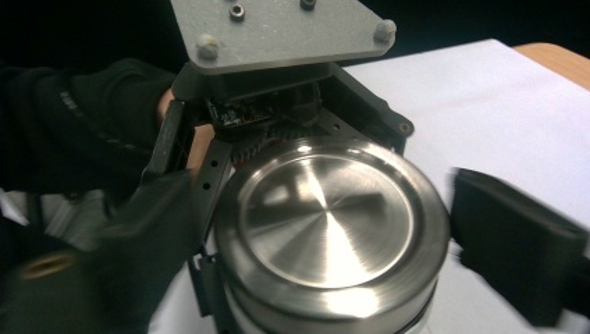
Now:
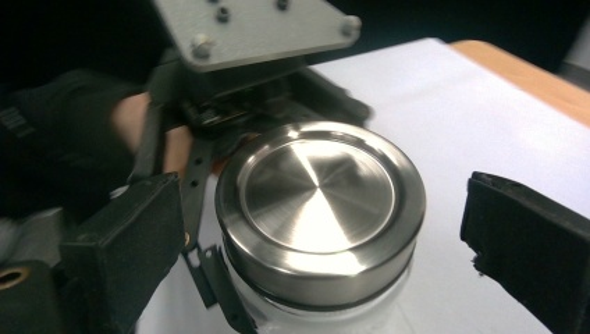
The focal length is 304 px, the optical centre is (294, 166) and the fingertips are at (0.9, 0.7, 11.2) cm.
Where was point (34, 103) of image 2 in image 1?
[87, 90]
